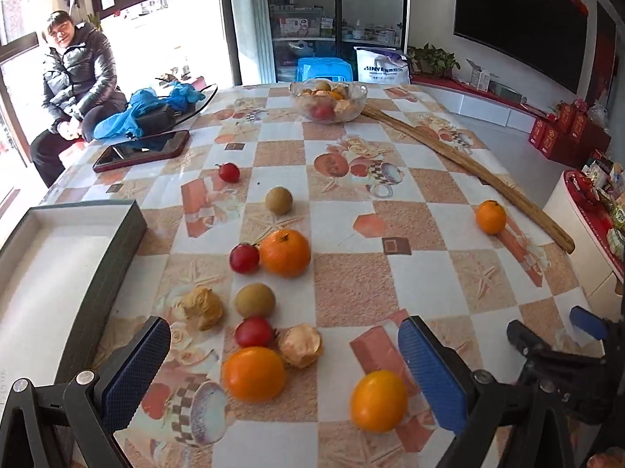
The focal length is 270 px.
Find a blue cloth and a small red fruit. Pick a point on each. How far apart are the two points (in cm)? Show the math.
Blue cloth: at (149, 106), depth ≈ 37.0 cm
Small red fruit: at (254, 332), depth ≈ 15.7 cm
Difference across the image ≈ 34.5 cm
Depth difference = 37.0 - 15.7 = 21.3 cm
Straight-line distance = √(difference across the image² + depth difference²) = √(34.5² + 21.3²) = 40.5 cm
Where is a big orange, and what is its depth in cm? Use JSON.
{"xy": [284, 253], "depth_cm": 18.8}
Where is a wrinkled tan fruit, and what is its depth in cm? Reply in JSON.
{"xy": [300, 345], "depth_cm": 15.7}
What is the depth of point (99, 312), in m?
0.168
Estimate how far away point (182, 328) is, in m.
0.172
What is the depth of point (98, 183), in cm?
27.9
